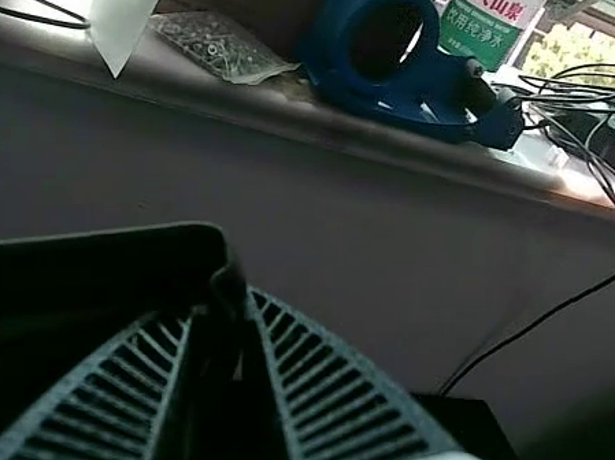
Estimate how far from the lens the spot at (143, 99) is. about 0.374 m
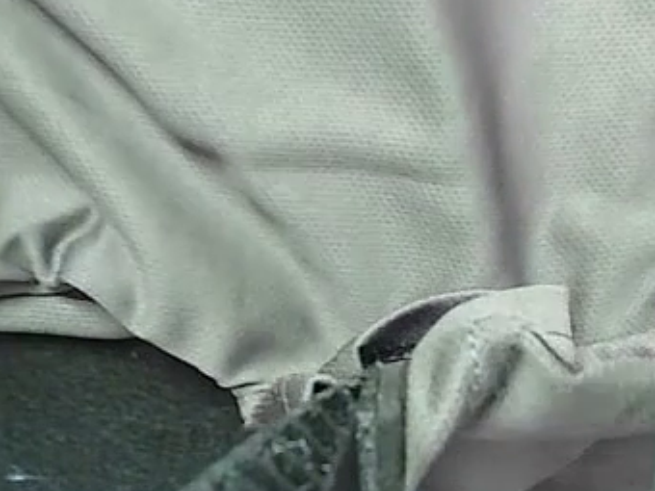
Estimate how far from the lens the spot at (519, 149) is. about 0.166 m
